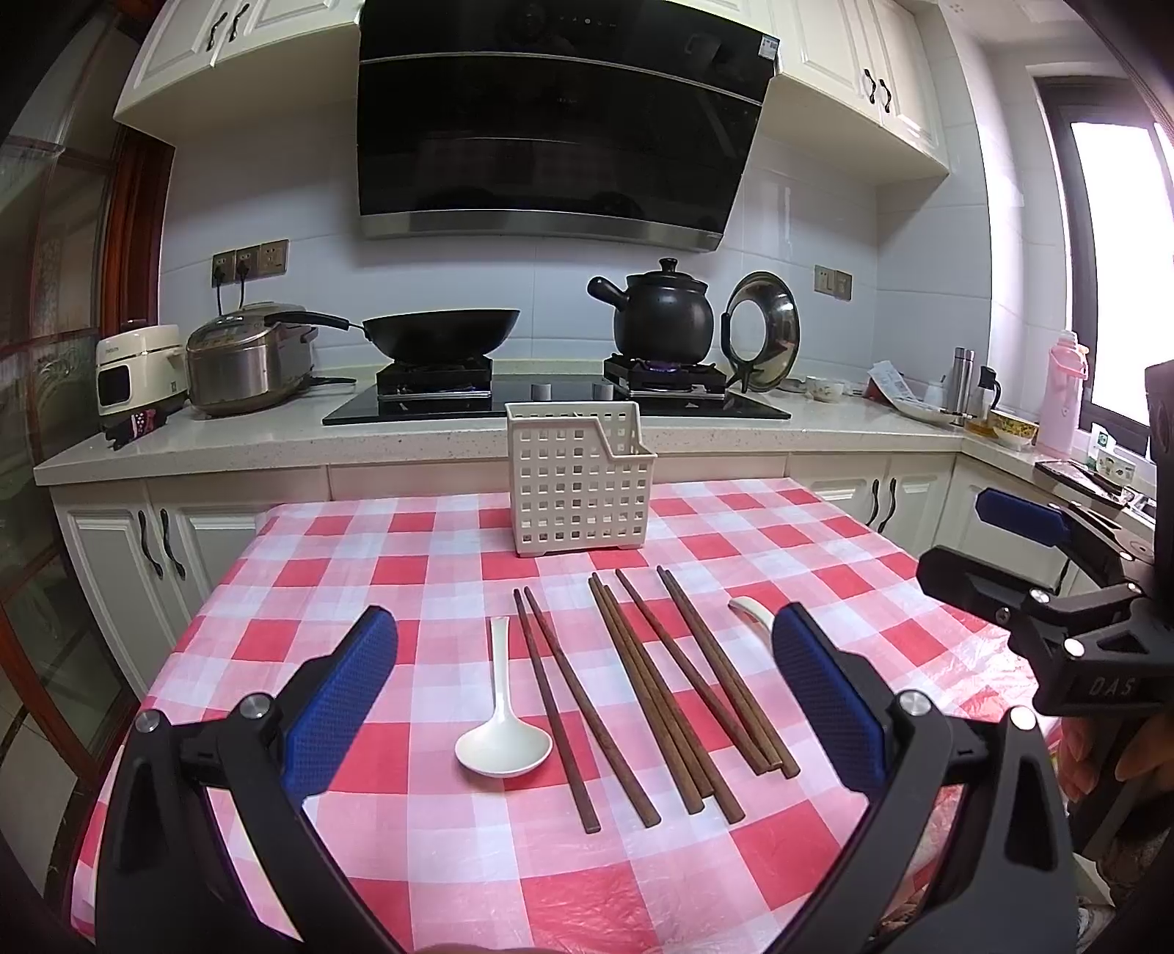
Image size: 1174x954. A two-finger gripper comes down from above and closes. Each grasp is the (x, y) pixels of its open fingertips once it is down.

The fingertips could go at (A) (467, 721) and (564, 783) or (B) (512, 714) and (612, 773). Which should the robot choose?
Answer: A

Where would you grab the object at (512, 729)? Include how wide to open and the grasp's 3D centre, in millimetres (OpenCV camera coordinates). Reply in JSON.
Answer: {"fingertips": [[445, 750], [568, 756]], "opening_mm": 74, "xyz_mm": [-47, 159, 230]}

